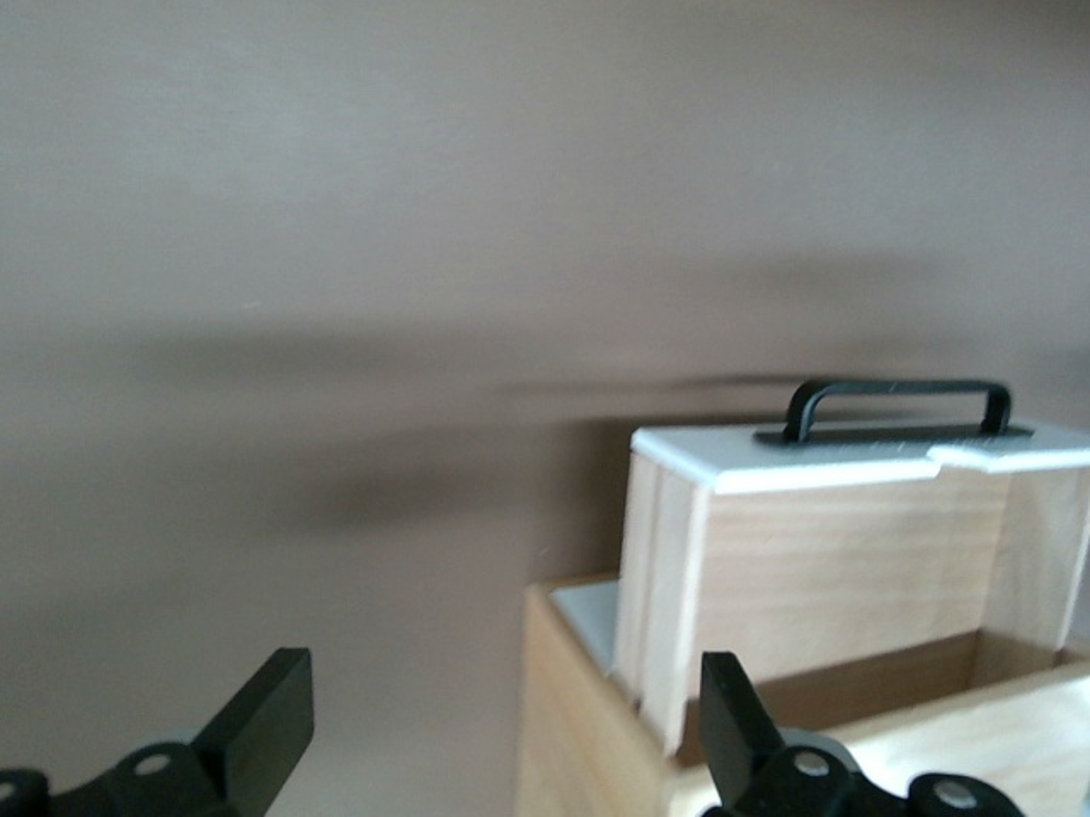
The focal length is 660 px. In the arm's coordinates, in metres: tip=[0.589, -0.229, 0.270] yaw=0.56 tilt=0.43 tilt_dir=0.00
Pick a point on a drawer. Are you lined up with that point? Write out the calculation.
Drawer: at (854, 543)
Spot straight below the gripper: (374, 393)
Offset right in the image ≈ 0.289 m
Offset up in the image ≈ -0.110 m
Image right, in the arm's axes = (cos(yaw), sin(yaw)) = (cos(0.56), sin(0.56)) = (0.847, 0.531)
Image up, in the arm's axes = (-sin(yaw), cos(yaw)) = (-0.531, 0.847)
Move = offset right × image right + offset up × image up = 0.289 × (0.847, 0.531) + (-0.110) × (-0.531, 0.847) = (0.303, 0.060) m
Goal = tip + move = (0.589, -0.229) + (0.303, 0.060) = (0.892, -0.169) m
Length of the move = √(0.303² + 0.060²) = 0.309 m
Lined up (within 0.02 m)? 0.309 ≥ 0.02, so no
